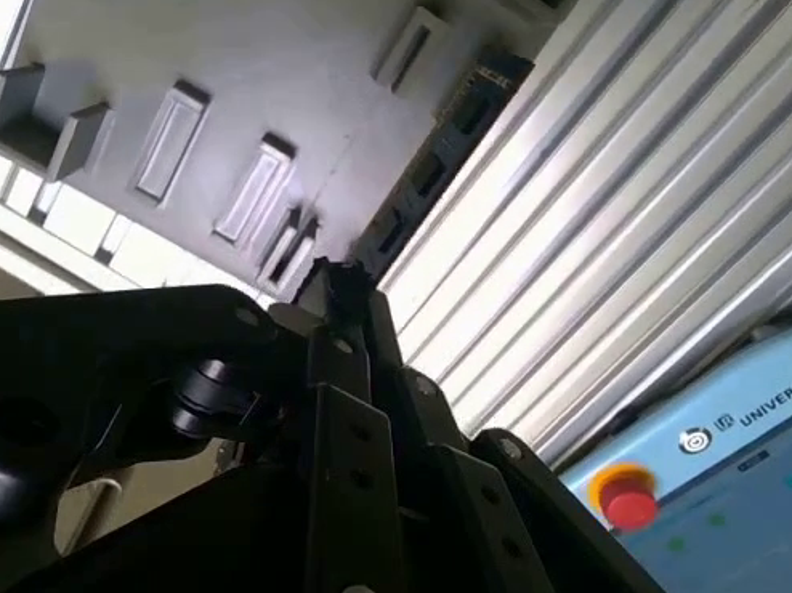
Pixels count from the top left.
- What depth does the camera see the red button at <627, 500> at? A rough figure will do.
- 14 inches.
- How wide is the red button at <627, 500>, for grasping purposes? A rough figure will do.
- 1 inch.
